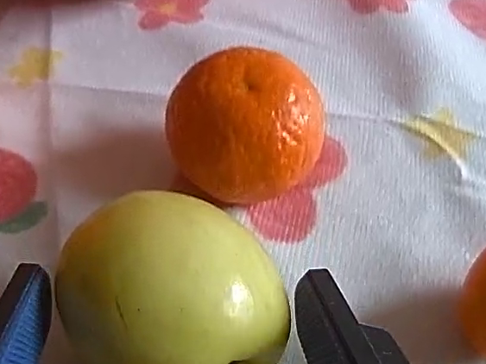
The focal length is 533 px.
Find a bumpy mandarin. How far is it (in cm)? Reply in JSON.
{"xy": [246, 123], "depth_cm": 13.7}
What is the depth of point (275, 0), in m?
0.230
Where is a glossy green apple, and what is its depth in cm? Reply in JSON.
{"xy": [174, 301], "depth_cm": 9.8}
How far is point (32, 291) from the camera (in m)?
0.106
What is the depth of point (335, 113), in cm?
18.1
